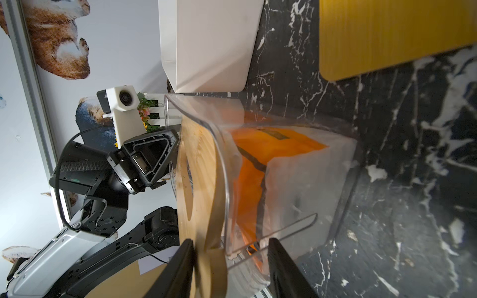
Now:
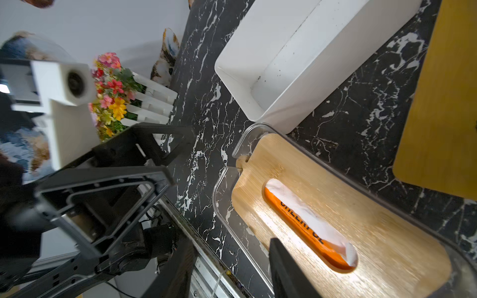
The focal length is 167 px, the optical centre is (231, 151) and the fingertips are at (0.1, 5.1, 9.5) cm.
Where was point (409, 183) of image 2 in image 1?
[343, 78]
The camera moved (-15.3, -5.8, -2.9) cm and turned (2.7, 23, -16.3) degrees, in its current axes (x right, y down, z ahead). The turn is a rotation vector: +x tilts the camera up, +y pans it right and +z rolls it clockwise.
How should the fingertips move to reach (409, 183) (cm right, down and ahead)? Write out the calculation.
In image 1: (343, 78)
Lens distortion: small
Corrected for the turn = (343, 78) rotated by (-2.7, -23, 16.3) degrees = (274, 118)
Parallax in x = 274 - 409 = -135 px
Pixels from centre = 274 - 231 = 43 px
Depth = (focal length * move right - pixels from centre * move ahead) / parallax = (167 * (-15.3) - 43 * (-2.9)) / (-135) = (-2555.1 - (-124.7)) / (-135) = -2430.4 / (-135) = 18.0 cm
Right of the camera ~ 19.3 cm
Down from the camera ~ 3.3 cm
From the fingertips = (right, down, depth) - fingertips = (19.3, 3.3, 18.0) - (0.1, 5.1, 9.5) = (19.2, -1.8, 8.5) cm
Between the fingers? no
